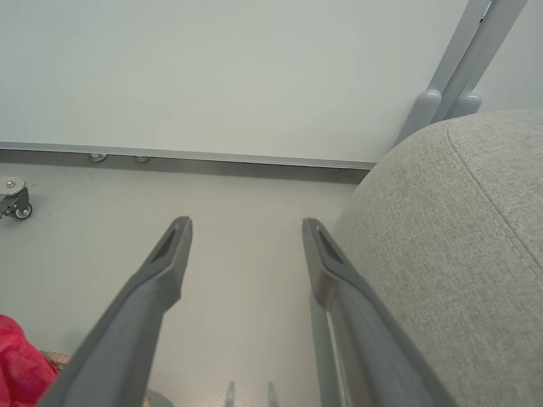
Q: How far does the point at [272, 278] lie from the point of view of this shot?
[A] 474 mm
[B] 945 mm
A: A
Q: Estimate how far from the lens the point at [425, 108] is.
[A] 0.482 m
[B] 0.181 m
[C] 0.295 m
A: A
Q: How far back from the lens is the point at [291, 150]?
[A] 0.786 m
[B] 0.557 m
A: B
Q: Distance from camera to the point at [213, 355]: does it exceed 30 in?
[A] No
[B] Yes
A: A
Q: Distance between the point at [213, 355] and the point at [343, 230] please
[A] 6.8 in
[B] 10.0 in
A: B
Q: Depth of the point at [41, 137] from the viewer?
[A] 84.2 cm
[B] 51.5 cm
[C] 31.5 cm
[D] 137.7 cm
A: B
